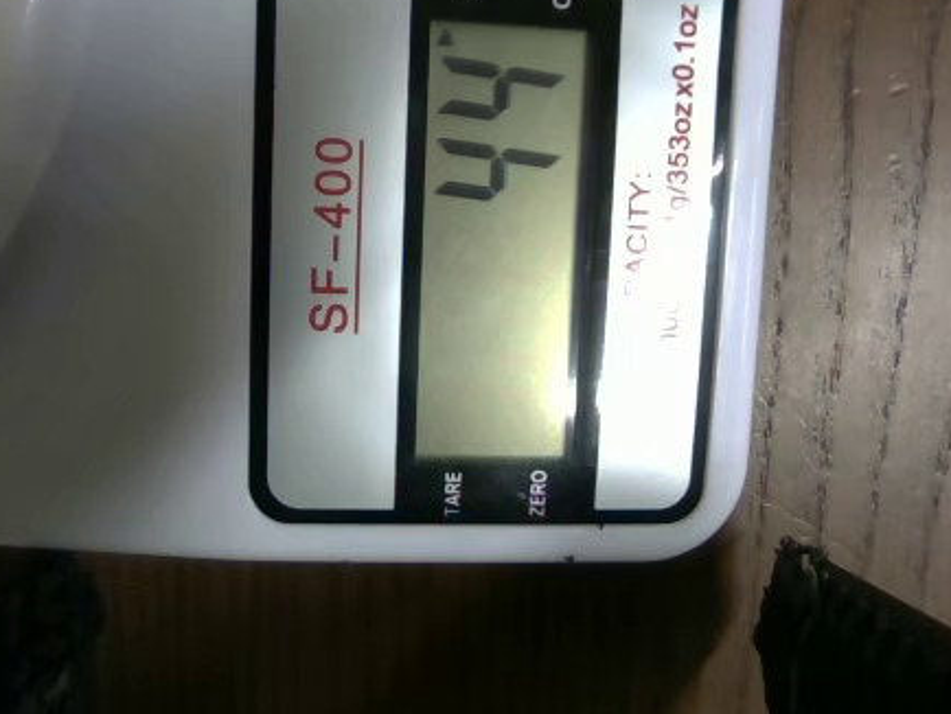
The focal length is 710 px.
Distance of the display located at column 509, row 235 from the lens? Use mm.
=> 87 mm
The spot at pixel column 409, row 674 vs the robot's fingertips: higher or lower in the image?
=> lower
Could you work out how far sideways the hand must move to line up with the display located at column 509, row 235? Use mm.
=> right by 10 mm
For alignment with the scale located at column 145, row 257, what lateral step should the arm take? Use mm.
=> left by 34 mm
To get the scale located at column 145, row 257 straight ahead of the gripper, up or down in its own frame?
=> up
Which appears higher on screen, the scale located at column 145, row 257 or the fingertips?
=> the scale located at column 145, row 257
